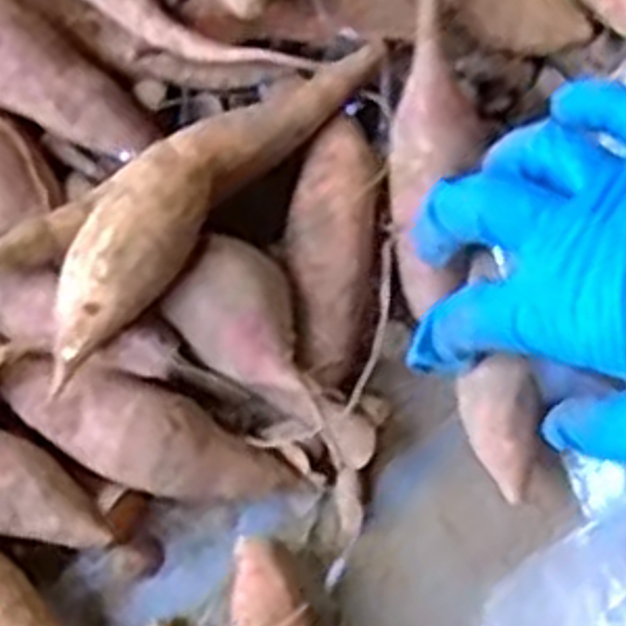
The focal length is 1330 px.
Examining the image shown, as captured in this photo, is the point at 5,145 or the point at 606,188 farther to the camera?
the point at 5,145

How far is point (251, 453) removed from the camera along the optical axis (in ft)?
1.422

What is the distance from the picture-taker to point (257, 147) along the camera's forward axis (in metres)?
0.441

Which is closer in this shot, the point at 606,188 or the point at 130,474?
the point at 606,188

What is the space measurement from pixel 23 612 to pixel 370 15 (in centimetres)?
22.5

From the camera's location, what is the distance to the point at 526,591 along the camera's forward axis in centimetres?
41.4

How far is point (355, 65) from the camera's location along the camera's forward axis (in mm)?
448

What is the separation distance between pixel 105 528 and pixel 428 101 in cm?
17.3

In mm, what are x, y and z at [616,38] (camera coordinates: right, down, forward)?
(107, -97, 464)

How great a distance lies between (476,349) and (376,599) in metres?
0.096

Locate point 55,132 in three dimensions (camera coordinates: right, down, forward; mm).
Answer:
(-87, -61, 447)

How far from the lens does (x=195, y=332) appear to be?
42.9 cm

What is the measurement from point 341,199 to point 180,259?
0.064 metres

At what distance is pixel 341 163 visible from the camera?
447 millimetres

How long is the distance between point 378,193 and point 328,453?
0.089m

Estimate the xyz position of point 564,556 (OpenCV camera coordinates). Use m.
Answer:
(0.078, 0.075, 0.416)

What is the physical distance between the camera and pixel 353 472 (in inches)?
17.33

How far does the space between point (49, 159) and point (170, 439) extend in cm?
10.8

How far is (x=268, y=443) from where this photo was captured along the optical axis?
0.442m

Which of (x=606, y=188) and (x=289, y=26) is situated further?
(x=289, y=26)

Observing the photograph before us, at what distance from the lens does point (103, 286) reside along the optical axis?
402 mm
